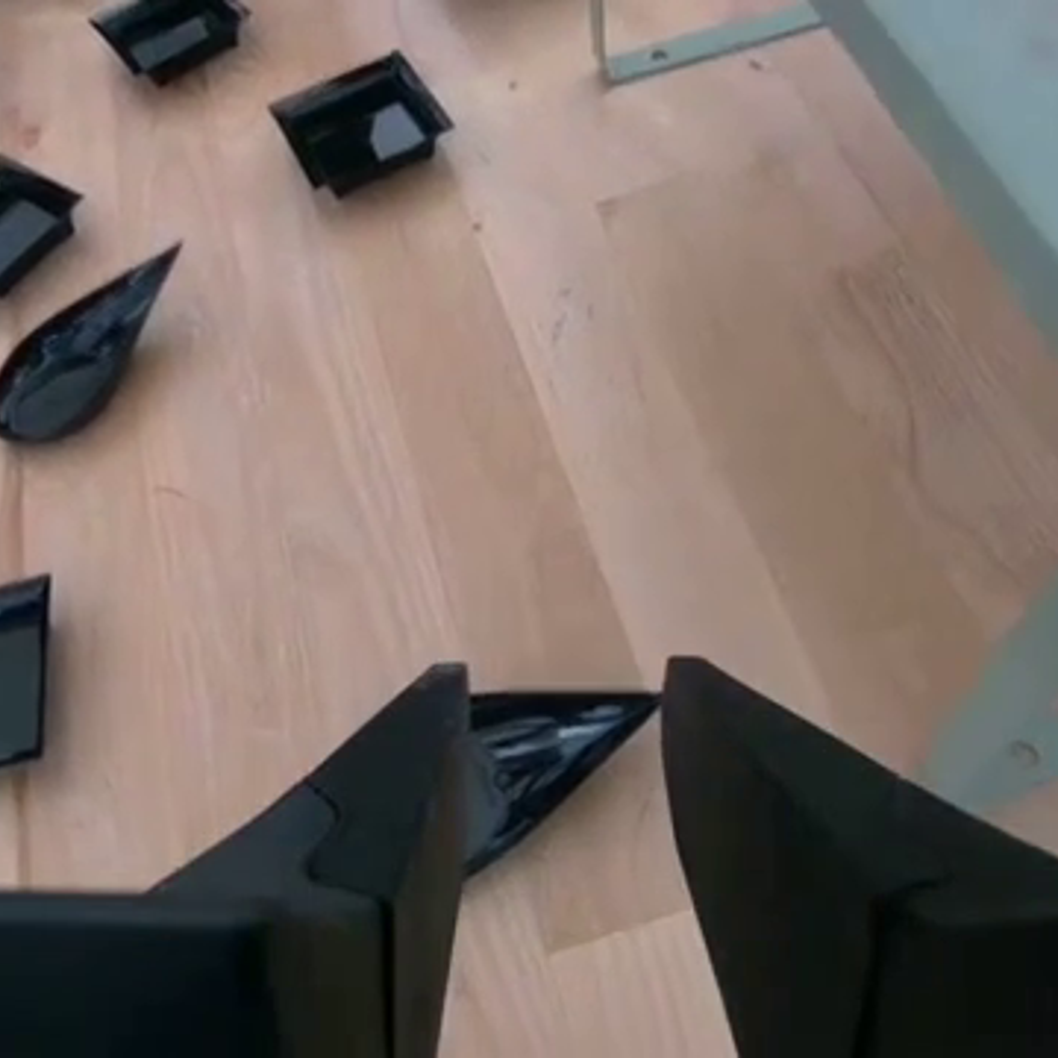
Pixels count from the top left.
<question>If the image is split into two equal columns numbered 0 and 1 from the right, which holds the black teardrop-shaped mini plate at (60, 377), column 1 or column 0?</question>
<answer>column 1</answer>
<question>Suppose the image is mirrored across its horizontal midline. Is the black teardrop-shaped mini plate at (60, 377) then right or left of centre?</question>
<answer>left</answer>
